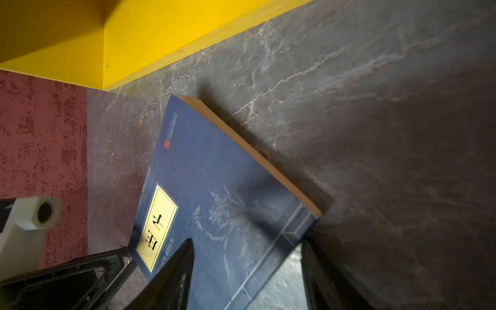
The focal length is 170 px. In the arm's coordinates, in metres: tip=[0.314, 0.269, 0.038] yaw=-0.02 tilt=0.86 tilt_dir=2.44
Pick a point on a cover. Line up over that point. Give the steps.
Cover: pixel (215, 175)
Spot straight below the gripper: (257, 241)
Gap right in the image: about -0.032 m
Gap up in the image: about 0.035 m
Image right, in the arm's axes = (cos(yaw), sin(yaw)) = (cos(-0.02), sin(-0.02)) = (1.000, -0.020)
Image up, in the arm's axes = (-sin(yaw), cos(yaw)) = (0.020, 1.000)
Move = gap right * image right + gap up * image up = -0.032 * (1.000, -0.020) + 0.035 * (0.020, 1.000) = (-0.031, 0.036) m
New position = tip + move = (0.314, 0.269) + (-0.031, 0.036) = (0.283, 0.305) m
Distance to move = sqrt((-0.031)^2 + 0.036^2) = 0.048 m
Lined up before moving (within 0.02 m)? 0.048 >= 0.02, so no
